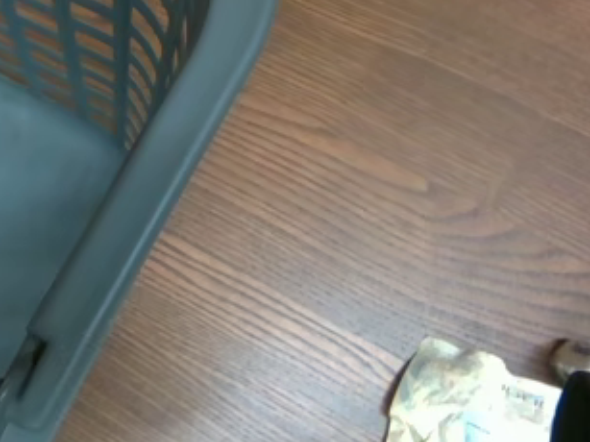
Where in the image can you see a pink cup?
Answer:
Not in frame
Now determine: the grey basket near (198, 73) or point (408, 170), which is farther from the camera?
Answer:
point (408, 170)
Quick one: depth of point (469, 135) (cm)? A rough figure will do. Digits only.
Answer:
48
